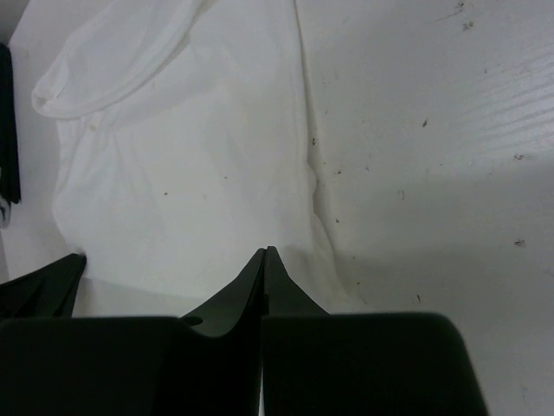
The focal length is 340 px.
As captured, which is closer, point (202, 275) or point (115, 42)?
point (202, 275)

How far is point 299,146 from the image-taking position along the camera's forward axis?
0.171 meters

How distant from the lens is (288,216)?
0.592 feet

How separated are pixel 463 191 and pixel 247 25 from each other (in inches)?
5.50

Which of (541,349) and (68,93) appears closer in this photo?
(541,349)

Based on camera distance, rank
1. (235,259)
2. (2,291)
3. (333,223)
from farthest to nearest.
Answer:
(2,291) → (235,259) → (333,223)

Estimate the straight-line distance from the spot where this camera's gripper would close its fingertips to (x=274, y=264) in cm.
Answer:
2.7

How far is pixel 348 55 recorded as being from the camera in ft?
0.490

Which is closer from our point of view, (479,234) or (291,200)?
(479,234)

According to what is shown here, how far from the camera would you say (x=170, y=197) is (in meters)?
0.249

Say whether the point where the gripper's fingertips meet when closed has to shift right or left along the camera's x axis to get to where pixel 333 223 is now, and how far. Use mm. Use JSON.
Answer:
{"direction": "right", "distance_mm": 31}

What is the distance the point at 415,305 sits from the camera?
0.142 meters

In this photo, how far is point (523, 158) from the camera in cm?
11.3

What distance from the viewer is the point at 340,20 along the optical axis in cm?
14.9

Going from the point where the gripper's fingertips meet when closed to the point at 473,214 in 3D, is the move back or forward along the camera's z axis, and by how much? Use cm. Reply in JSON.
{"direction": "back", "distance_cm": 2.4}

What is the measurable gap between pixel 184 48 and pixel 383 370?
23.4 centimetres

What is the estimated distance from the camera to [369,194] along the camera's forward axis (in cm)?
15.0

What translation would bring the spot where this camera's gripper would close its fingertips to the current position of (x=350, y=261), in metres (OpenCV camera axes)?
(0.039, 0.004, 0.011)

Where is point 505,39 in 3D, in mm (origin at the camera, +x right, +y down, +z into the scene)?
(76, -58, 113)

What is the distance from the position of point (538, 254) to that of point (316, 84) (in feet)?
0.370

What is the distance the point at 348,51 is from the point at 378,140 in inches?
1.66

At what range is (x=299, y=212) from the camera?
0.576ft

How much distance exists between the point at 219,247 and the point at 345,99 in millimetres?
121

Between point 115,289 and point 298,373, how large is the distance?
1.122 feet

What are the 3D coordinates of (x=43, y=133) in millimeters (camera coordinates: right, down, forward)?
(-285, -93, 408)

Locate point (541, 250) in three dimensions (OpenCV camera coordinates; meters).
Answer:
(0.089, 0.013, 0.113)

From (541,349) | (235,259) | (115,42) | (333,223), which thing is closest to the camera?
(541,349)
